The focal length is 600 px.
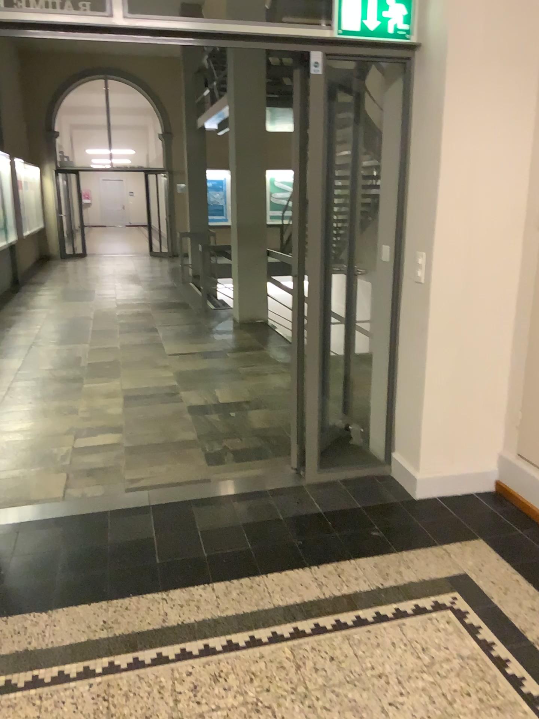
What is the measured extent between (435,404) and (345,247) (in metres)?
1.02

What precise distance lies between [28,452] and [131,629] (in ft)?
5.93

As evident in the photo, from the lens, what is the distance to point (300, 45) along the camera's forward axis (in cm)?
259

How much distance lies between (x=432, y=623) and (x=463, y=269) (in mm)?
1524

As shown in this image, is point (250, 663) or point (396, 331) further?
point (396, 331)

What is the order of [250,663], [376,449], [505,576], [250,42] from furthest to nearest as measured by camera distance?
[376,449], [250,42], [505,576], [250,663]

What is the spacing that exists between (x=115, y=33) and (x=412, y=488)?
2504 mm

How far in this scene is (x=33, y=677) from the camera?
1.90 m

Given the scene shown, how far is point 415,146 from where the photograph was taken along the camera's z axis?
2777 millimetres

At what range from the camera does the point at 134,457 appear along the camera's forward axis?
3504mm

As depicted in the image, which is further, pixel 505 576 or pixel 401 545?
pixel 401 545

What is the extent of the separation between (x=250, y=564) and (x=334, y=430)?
53.5 inches

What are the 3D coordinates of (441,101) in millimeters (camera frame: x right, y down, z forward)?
(750, -1090, 2600)

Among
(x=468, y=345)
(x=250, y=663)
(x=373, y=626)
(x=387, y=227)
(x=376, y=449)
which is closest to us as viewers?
(x=250, y=663)

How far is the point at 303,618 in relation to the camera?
7.10 ft

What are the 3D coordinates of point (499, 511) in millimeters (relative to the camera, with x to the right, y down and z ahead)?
(1113, 767, 2873)

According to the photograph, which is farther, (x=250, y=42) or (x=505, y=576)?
(x=250, y=42)

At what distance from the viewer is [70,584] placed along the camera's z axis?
7.73ft

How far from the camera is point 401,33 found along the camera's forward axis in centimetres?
261

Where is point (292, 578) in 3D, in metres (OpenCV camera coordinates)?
(0.09, 0.91, 2.39)

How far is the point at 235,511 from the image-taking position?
9.51 ft

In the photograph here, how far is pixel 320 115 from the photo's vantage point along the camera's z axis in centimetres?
300

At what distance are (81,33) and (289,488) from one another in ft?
7.54
